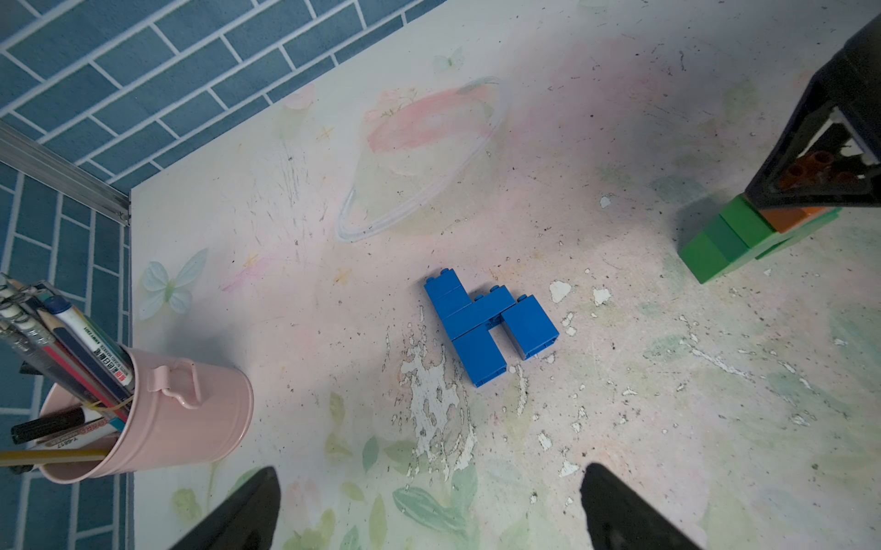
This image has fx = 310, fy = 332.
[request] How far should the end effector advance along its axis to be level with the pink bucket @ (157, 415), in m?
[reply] 0.111 meters
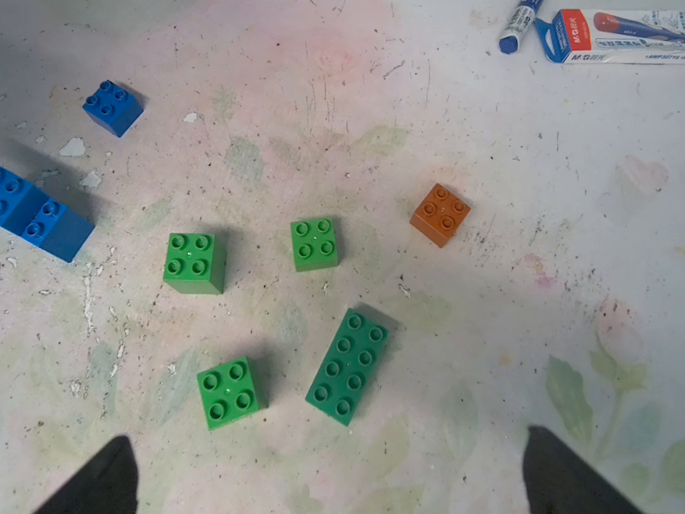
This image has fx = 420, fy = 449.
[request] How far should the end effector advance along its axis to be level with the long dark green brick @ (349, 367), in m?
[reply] 0.139 meters
